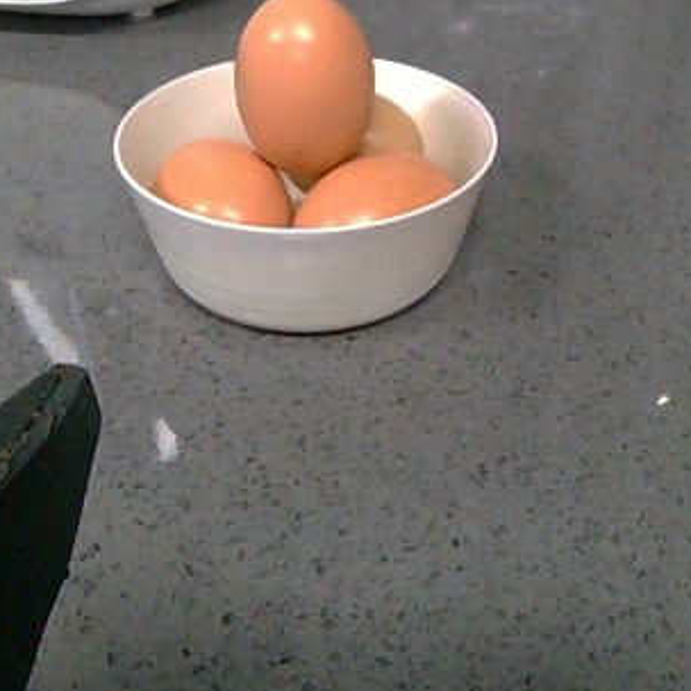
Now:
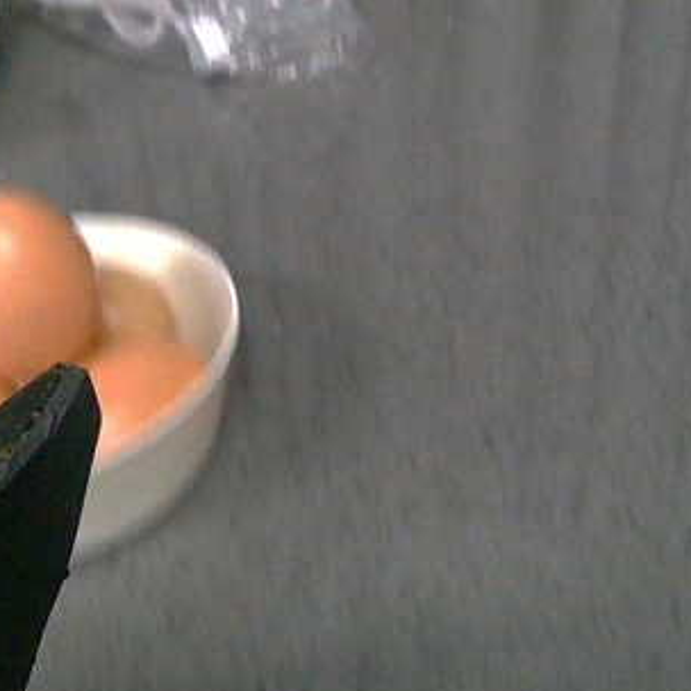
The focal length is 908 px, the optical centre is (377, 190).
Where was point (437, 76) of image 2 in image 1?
[678, 16]
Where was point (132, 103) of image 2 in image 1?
[376, 6]
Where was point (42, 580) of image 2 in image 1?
on the gripper
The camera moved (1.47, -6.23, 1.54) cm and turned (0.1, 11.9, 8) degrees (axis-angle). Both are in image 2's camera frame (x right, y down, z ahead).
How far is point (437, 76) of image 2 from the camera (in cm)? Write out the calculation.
Match in image 1: (678, 16)
Lens distortion: small
With the camera's turn undone = (678, 16) rotated by (-0.1, -11.9, -8) degrees = (455, -1)
Disparity in y = -1 - 76 = -77 px
Pixels from centre = -1 - 190 = -191 px
Depth = (focal length · move down - pixels from centre · move ahead) / disparity = (908 · (-6.23) - (-191) · 1.54) / (-77) = (-5656.84 - (-294.14)) / (-77) = -5362.7 / (-77) = 69.6 cm
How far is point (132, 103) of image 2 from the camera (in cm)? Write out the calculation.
Match in image 1: (376, 6)
Lens distortion: small
With the camera's turn undone = (376, 6) rotated by (-0.1, -11.9, -8) degrees = (159, 18)
Disparity in y = 18 - 103 = -85 px
Pixels from centre = 18 - 190 = -172 px
Depth = (focal length · move down - pixels from centre · move ahead) / disparity = (908 · (-6.23) - (-172) · 1.54) / (-85) = (-5656.84 - (-264.88)) / (-85) = -5391.96 / (-85) = 63.4 cm
